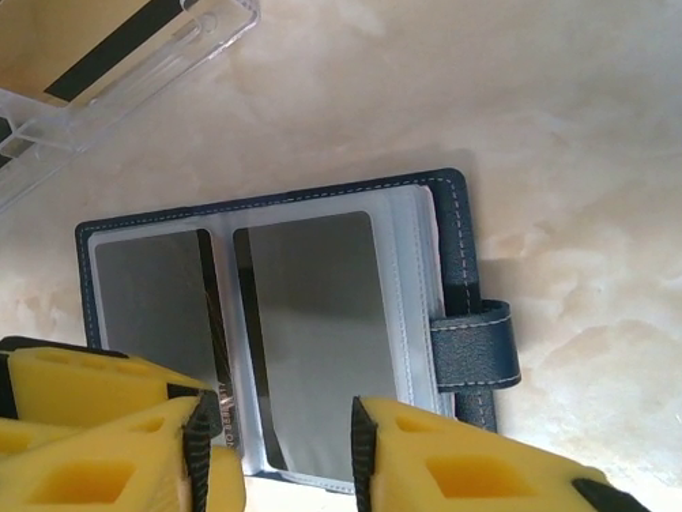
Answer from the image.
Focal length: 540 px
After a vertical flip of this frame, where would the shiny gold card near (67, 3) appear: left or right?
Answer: left
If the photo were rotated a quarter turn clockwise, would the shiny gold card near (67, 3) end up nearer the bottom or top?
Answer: top
